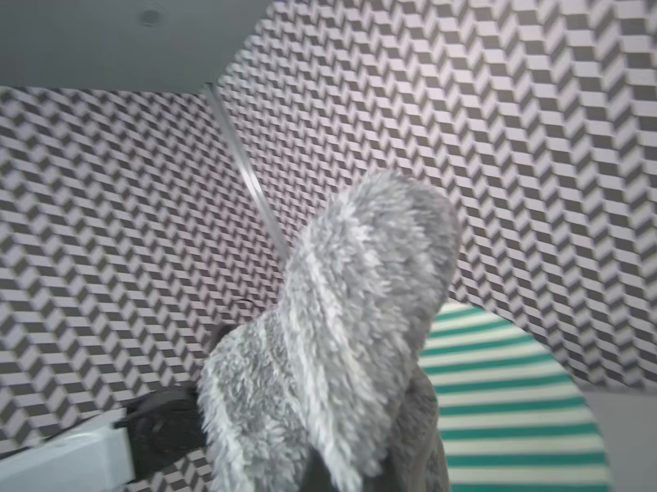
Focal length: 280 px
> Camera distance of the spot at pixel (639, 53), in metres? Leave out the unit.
0.351
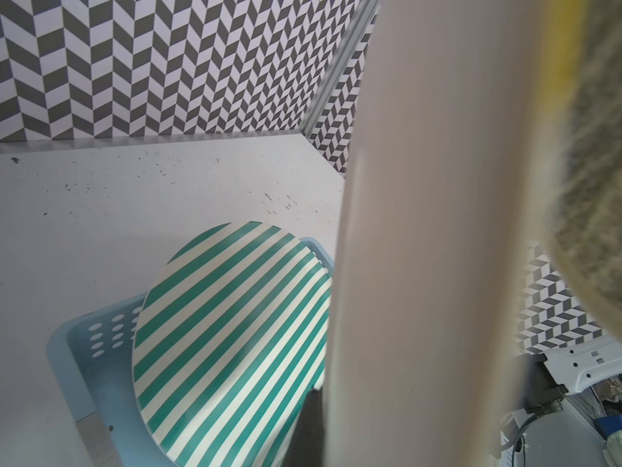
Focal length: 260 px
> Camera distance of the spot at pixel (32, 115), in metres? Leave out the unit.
0.343
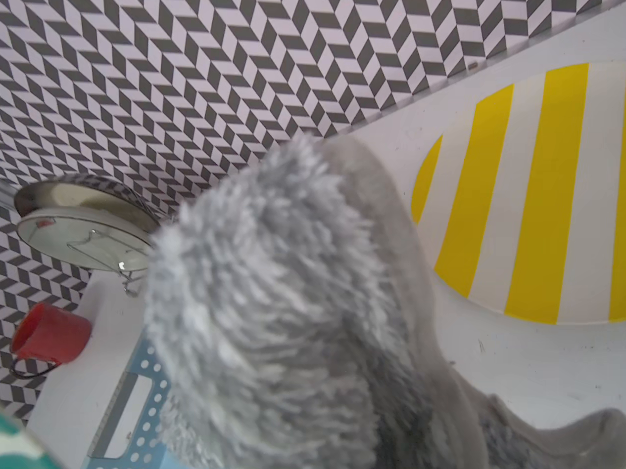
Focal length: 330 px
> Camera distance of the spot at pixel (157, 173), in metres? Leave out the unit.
0.600
